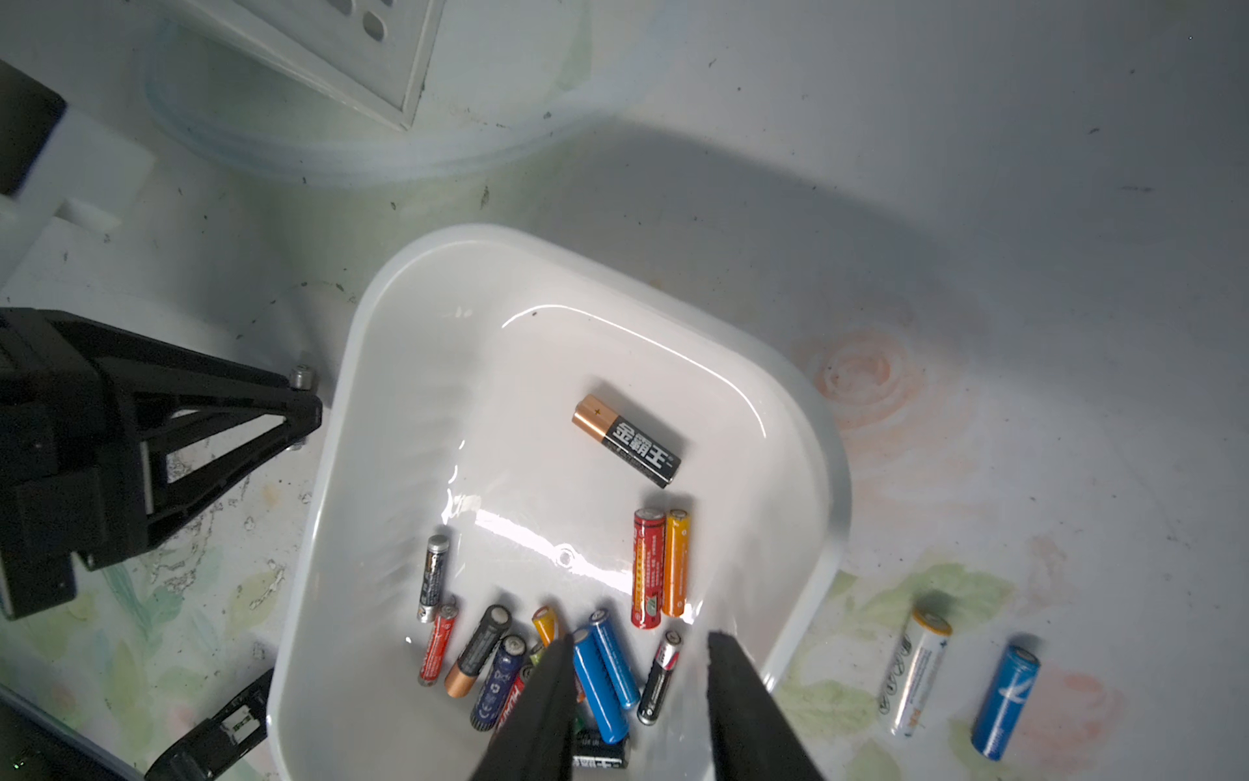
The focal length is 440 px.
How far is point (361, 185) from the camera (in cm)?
21.3
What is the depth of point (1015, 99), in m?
0.15
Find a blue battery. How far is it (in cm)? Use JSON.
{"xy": [587, 662], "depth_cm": 20.7}
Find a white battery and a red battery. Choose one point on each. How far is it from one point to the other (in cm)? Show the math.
White battery: at (926, 636), depth: about 17.3 cm
Red battery: at (648, 519), depth: about 19.1 cm
Offset in the image plane: about 11.5 cm
Depth offset = 19.1 - 17.3 = 1.8 cm
Distance = sqrt(offset in the image plane^2 + depth offset^2) = sqrt(11.5^2 + 1.8^2) = 11.6 cm
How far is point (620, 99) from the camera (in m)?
0.18
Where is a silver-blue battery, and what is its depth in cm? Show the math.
Position in the image: (600, 619)
Edges: (595, 611), (632, 708)
Apparent size = sqrt((632 - 595)^2 + (708 - 611)^2) = 104 px
Physical size: about 4.7 cm
Depth = focal length * physical size / apparent size = 440 * 4.7 / 104 = 19.9 cm
